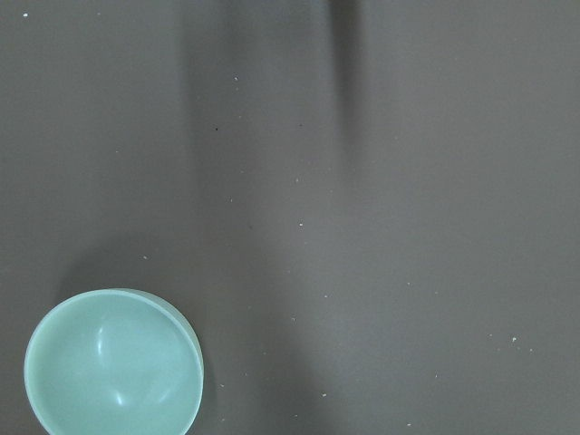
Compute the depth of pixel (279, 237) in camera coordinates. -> 35.0 cm
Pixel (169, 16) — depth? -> 33.8 cm
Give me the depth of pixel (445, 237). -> 34.5 cm
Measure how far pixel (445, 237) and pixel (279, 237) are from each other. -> 13.7 cm
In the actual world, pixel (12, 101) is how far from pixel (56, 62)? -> 5.1 cm
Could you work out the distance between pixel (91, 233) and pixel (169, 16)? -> 19.1 cm
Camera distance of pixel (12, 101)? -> 34.9 cm
